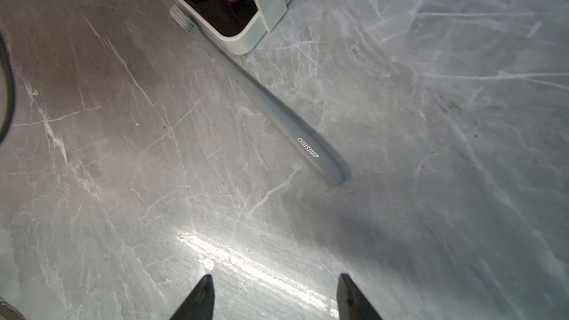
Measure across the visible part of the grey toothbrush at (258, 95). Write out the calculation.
Actual span ≈ 18.5 cm
Edges: (172, 6), (342, 182)
Apparent span = √((342 - 172)² + (182 - 6)²) = 245 px
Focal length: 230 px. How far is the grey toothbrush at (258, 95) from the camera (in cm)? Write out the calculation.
Distance = focal length × actual span / apparent span = 230 × 18.5 / 245 = 17.4 cm
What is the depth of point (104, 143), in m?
0.209
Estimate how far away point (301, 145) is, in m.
0.165
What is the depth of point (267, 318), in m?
0.163
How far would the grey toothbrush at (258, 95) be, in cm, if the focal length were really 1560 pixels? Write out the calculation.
Distance = focal length × actual span / apparent span = 1560 × 18.5 / 245 = 117.8 cm
